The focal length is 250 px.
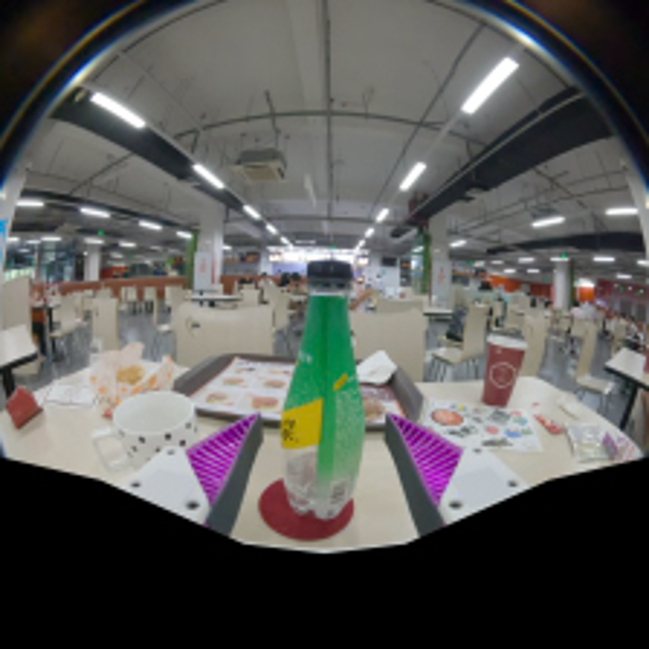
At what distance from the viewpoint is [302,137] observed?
11.080 ft

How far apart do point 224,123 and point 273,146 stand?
3.629 ft

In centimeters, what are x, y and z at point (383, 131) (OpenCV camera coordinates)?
(90.3, -299.1, 302.6)

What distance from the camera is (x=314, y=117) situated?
9.171ft

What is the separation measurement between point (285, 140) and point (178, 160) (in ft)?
6.31

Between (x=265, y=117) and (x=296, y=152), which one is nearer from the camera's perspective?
(x=265, y=117)

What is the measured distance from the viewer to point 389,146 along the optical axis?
3434 millimetres

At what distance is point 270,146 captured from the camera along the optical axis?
3612 millimetres

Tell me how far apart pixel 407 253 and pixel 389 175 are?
3.47 m

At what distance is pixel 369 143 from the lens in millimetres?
3437

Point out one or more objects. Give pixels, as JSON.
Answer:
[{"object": "white counter", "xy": [233, 499]}, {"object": "round red coaster", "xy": [302, 517]}]

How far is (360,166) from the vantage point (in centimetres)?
428.9

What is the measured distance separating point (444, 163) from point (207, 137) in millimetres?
4259

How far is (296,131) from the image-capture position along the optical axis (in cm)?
318.9

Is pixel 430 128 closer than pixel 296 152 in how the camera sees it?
Yes

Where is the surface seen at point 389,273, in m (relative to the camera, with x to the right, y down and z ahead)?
(1.999, -1.551, 7.704)

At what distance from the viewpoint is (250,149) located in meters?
3.64
